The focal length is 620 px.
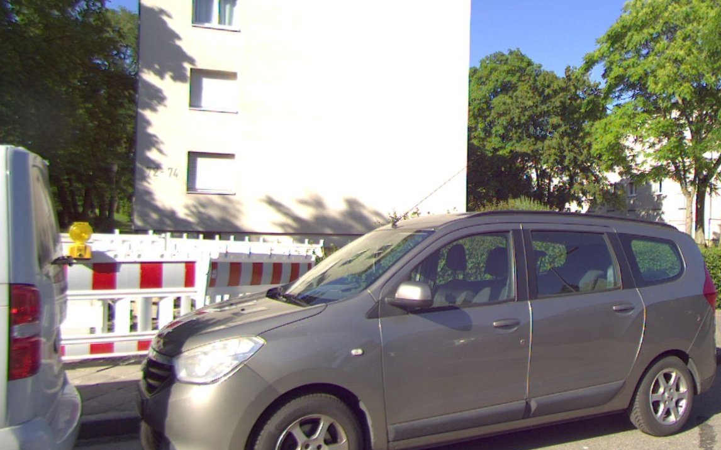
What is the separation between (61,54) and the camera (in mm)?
29400

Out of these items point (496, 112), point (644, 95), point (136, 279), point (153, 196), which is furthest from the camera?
point (496, 112)

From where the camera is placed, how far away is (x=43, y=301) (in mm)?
3410

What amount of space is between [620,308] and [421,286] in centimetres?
174

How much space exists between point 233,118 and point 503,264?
19343 millimetres

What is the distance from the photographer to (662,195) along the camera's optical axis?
5556 cm

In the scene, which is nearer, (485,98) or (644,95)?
(644,95)

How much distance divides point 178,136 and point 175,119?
1.93 ft

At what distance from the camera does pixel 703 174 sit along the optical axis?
30.5m

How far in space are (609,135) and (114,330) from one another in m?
24.3

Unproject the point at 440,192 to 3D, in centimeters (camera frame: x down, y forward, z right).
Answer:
(-124, 2382, 315)

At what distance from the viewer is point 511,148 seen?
44.9m

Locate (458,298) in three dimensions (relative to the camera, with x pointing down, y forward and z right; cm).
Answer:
(46, 399, 65)

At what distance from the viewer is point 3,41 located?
23454mm

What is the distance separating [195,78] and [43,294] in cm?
2006

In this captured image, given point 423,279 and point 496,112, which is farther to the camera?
point 496,112

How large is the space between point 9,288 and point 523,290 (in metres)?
2.87

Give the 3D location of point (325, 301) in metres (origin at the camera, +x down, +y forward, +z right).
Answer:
(0.42, 3.61, -0.19)

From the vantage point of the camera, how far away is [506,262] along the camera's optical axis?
4.14 meters

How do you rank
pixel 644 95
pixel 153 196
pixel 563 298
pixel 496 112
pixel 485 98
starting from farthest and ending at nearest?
pixel 485 98 → pixel 496 112 → pixel 644 95 → pixel 153 196 → pixel 563 298

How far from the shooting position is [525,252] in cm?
409

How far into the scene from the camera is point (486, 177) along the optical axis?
47858mm

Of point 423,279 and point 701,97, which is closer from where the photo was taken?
point 423,279
